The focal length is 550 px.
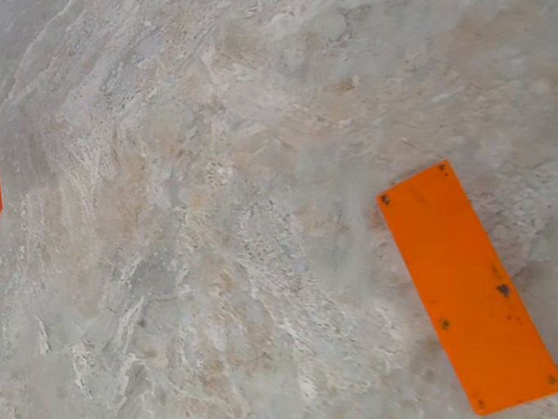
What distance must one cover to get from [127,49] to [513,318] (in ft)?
0.869

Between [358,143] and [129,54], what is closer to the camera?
[358,143]

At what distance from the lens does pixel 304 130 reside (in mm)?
293

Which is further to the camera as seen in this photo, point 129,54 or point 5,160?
point 5,160

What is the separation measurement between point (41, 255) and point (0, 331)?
60 mm

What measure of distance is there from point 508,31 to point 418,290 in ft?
0.358

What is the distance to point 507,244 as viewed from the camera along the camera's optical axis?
246 mm

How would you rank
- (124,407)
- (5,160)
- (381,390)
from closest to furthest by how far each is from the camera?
(381,390) → (124,407) → (5,160)

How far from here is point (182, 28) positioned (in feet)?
1.133

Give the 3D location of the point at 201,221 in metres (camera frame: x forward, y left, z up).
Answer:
(0.302, 0.044, -0.006)

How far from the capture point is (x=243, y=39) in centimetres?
32.4

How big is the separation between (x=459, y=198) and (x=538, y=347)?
59mm

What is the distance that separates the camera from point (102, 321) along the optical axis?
309 millimetres

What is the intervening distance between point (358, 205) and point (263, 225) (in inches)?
1.84

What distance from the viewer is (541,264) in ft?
0.787

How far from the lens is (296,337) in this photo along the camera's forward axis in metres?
0.265

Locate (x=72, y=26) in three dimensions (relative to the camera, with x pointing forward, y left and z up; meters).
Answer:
(0.390, 0.151, 0.124)

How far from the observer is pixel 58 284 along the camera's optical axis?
0.331 metres

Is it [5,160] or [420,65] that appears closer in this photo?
[420,65]

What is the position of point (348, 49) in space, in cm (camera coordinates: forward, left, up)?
(29.6, -2.9, 7.1)

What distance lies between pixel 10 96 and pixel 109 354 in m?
0.220

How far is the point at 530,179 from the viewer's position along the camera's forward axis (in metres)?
0.250

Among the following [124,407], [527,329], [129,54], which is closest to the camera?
[527,329]
